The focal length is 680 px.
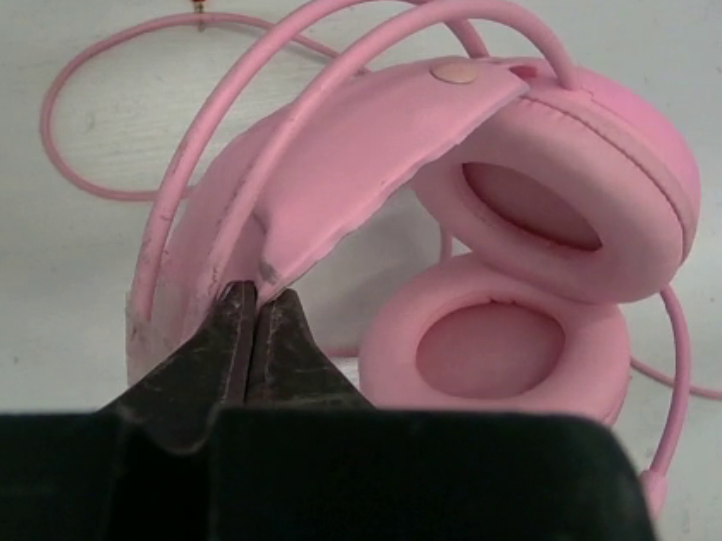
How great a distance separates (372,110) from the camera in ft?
0.541

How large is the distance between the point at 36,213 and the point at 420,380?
19.3 centimetres

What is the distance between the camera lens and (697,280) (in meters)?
0.431

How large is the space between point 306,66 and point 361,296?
0.406 feet

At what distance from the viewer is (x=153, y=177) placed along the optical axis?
1.055 ft

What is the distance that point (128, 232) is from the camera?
32.0cm

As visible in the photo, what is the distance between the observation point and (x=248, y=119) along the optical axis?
33.5cm

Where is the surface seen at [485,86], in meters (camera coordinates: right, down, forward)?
(0.032, -0.047, 0.174)

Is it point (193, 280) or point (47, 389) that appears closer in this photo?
point (193, 280)

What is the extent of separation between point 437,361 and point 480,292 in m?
0.033

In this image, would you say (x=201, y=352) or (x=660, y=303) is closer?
(x=201, y=352)

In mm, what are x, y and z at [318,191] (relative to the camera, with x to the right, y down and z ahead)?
(-9, -17, 146)

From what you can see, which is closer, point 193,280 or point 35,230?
point 193,280

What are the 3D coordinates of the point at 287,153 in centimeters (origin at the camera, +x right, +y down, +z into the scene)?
(-1.7, -2.7, 15.1)

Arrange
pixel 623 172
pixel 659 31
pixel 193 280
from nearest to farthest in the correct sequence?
pixel 193 280, pixel 623 172, pixel 659 31

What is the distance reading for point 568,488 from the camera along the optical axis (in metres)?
0.034

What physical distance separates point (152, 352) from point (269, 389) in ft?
0.265

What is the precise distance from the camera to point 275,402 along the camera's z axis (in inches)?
3.30

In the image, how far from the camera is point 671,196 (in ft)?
0.698

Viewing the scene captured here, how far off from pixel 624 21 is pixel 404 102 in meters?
0.293

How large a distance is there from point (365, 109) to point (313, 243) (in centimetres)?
4.5

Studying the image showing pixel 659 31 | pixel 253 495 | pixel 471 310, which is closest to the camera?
pixel 253 495

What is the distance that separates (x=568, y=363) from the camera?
258 mm
